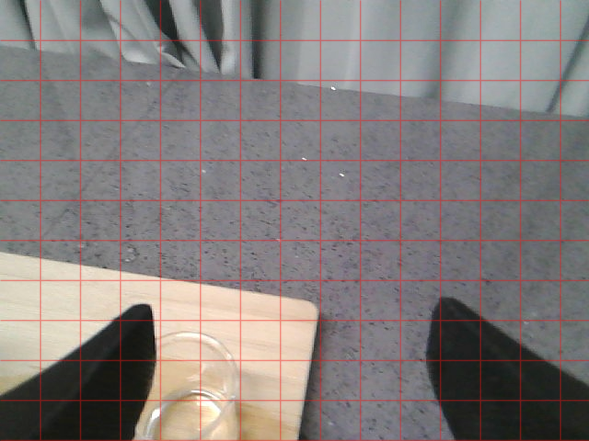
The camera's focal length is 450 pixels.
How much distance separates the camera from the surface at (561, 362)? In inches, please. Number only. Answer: 11.2
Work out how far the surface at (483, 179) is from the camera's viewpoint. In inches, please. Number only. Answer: 16.5
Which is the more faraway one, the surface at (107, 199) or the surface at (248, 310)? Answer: surface at (107, 199)
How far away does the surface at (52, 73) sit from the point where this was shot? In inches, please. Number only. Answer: 21.0
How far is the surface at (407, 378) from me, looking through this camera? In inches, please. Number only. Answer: 10.7
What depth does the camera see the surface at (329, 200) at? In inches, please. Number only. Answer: 15.3
